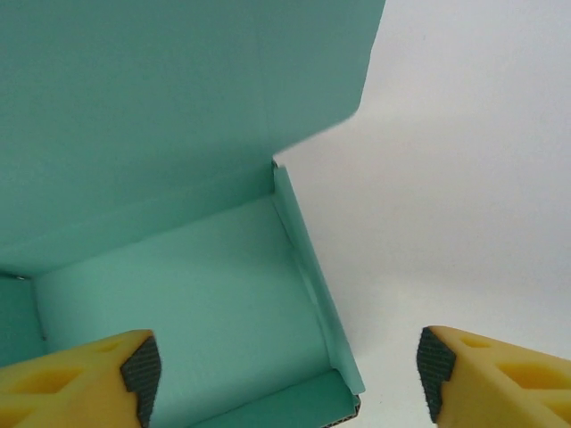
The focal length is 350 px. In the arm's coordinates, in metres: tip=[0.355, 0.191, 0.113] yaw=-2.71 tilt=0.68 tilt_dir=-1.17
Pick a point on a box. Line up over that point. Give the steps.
Box: pixel (251, 327)
Going straight down, the gripper lands at: (286, 320)
Gap right in the picture ≈ -0.020 m
Gap up in the picture ≈ -0.004 m
Picture right, in the arm's axes = (cos(yaw), sin(yaw)) = (cos(-2.71), sin(-2.71)) = (-0.908, -0.418)
Picture up, in the arm's axes = (-sin(yaw), cos(yaw)) = (0.418, -0.908)
Move = gap right * picture right + gap up * picture up = -0.020 * (-0.908, -0.418) + (-0.004) * (0.418, -0.908) = (0.016, 0.012) m
Target = tip + move = (0.355, 0.191) + (0.016, 0.012) = (0.371, 0.203) m
Length of the move = sqrt(0.016^2 + 0.012^2) = 0.02000 m
Lined up already (within 0.02 m)? 0.02000 >= 0.02, so no
